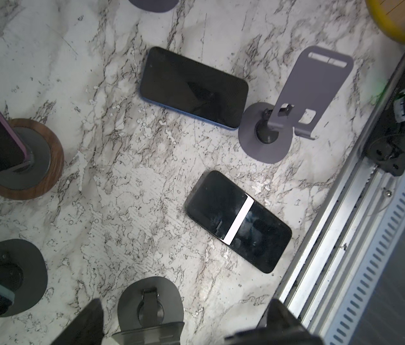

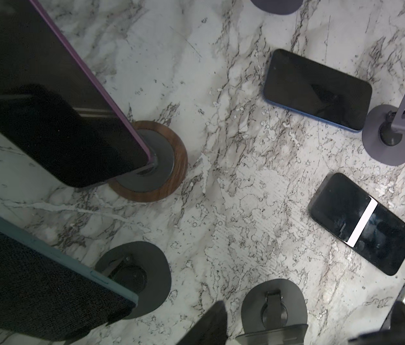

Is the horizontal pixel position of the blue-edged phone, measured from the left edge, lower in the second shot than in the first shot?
no
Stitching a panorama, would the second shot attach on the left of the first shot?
yes
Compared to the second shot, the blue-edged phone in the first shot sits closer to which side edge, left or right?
left
